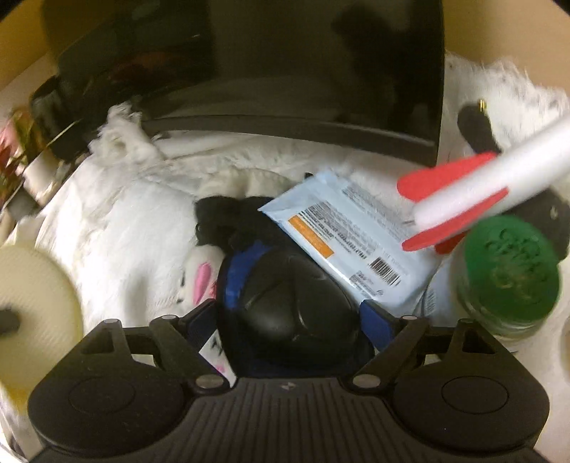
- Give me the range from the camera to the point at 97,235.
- approximately 26.8 cm
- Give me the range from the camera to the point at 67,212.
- approximately 33.3 cm
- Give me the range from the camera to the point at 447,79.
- approximately 16.1 cm
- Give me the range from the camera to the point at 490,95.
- approximately 14.4 cm
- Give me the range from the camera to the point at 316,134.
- approximately 18.0 cm
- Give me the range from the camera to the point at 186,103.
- approximately 23.6 cm
